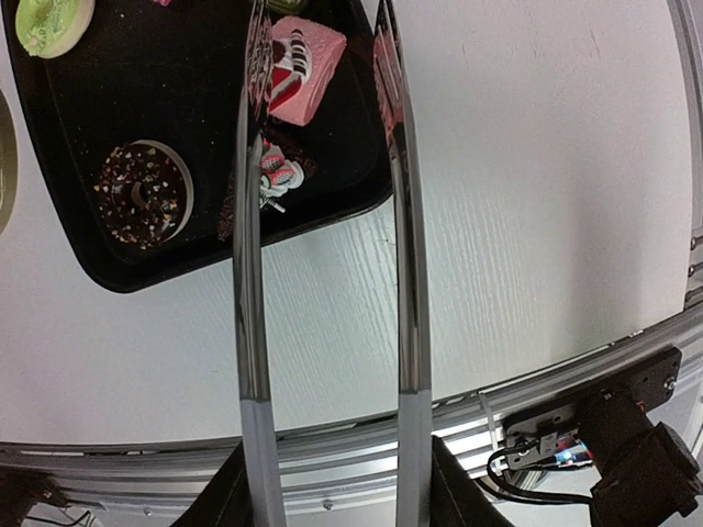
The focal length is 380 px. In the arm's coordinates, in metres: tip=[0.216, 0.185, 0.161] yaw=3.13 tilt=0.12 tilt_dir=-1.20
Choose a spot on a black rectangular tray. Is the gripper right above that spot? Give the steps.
Black rectangular tray: pixel (152, 71)
Going straight down, the gripper lands at: (351, 255)
Error right in the image ≈ -0.131 m
Error up in the image ≈ 0.131 m
Image right, in the arm's axes = (cos(yaw), sin(yaw)) = (cos(3.13), sin(3.13)) = (-1.000, 0.012)
Image up, in the arm's axes = (-sin(yaw), cos(yaw)) = (-0.012, -1.000)
Move = error right × image right + error up × image up = -0.131 × (-1.000, 0.012) + 0.131 × (-0.012, -1.000) = (0.129, -0.133) m
Target = tip + move = (0.216, 0.185) + (0.129, -0.133) = (0.345, 0.052) m
Distance to move = √(0.129² + (-0.133)²) = 0.185 m
Lined up (within 0.02 m)? 0.185 ≥ 0.02, so no
